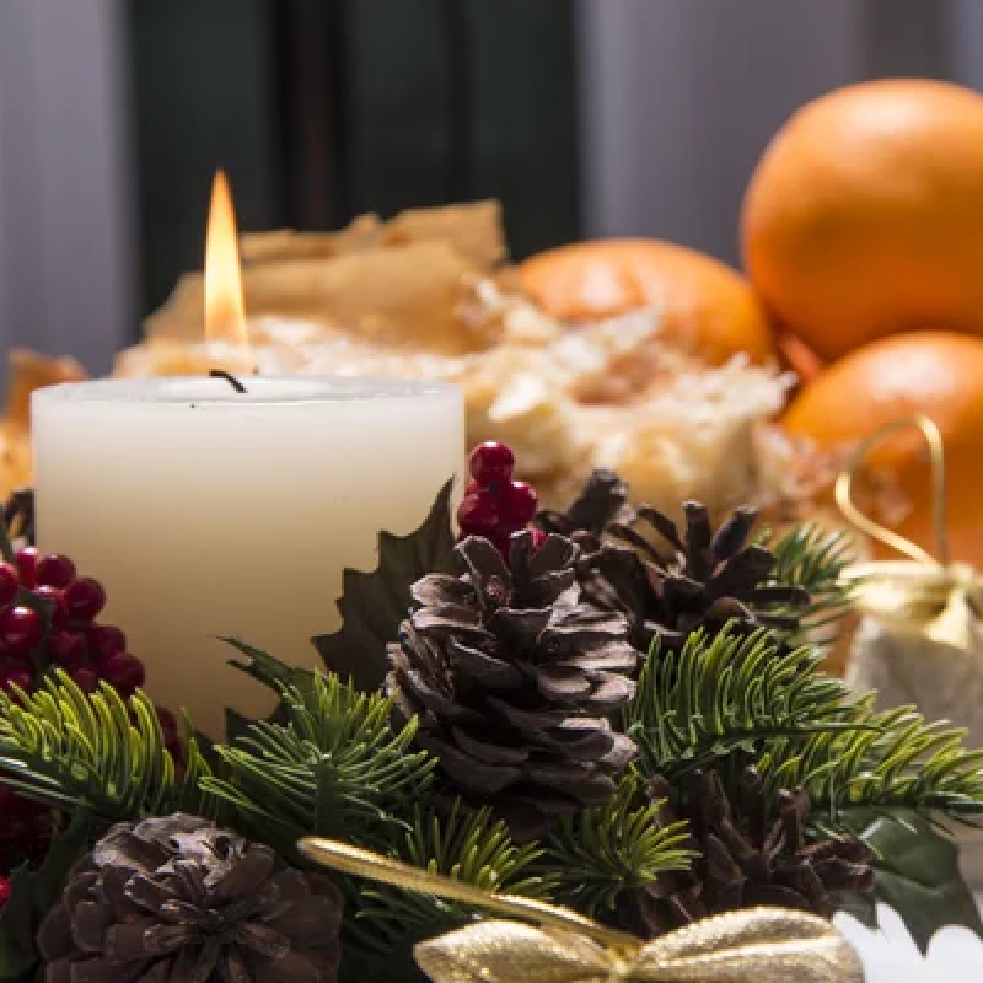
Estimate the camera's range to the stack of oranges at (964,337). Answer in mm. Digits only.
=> 721
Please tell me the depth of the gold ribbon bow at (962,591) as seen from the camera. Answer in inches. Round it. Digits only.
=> 21
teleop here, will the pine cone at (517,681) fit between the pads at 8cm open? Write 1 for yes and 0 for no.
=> 1
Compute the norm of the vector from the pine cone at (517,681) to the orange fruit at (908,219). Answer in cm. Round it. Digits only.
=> 37
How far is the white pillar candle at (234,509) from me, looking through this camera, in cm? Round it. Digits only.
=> 42
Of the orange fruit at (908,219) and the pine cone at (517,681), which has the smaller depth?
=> pine cone
